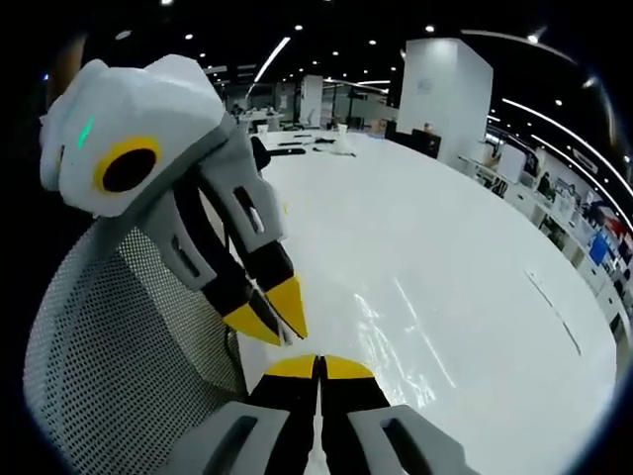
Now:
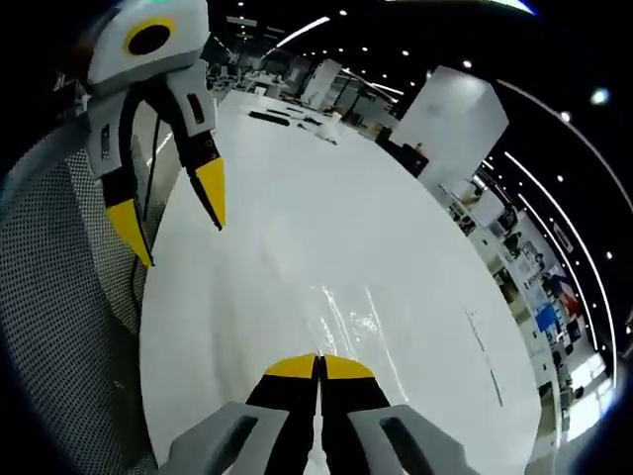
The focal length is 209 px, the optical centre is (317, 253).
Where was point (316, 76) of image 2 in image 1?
[305, 95]
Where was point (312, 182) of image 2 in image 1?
[351, 201]
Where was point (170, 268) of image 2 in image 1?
hidden
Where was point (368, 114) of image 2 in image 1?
[367, 113]
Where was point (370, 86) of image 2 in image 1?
[357, 86]
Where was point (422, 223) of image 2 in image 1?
[460, 202]
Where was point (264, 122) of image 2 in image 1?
[283, 157]
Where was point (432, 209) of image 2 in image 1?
[464, 184]
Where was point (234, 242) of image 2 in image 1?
[308, 279]
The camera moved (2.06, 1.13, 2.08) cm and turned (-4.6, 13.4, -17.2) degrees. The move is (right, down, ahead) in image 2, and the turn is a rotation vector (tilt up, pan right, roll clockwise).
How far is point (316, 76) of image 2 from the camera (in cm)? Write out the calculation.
In image 1: (305, 95)
Lens distortion: too large to triangulate
Depth by eye ~ 389.6 cm
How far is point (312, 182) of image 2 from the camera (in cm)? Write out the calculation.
In image 1: (351, 201)
Lens distortion: small
With the camera's turn undone = (351, 201) rotated by (4.6, -13.4, 17.2) degrees = (319, 189)
Disparity in x = 319 - 312 = 7 px, too small to triangulate
Depth by eye ~ 43.3 cm
